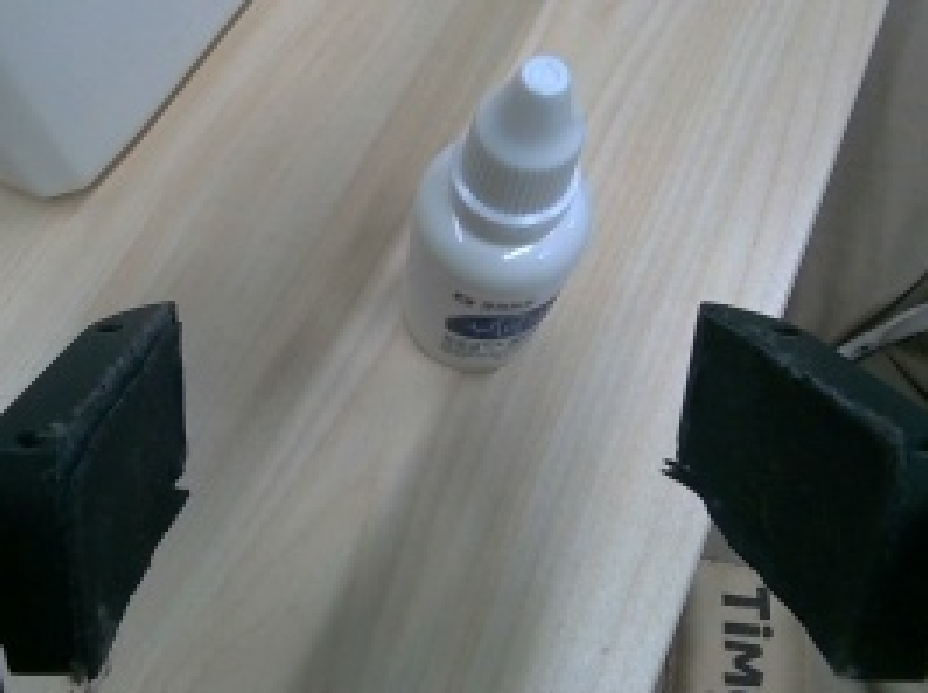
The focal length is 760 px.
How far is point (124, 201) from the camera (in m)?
0.187
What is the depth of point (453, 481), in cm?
16.4
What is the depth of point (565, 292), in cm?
18.0
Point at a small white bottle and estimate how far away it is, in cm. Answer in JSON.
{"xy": [499, 232], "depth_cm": 11.9}
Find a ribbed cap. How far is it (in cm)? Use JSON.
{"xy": [523, 138], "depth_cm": 10.3}
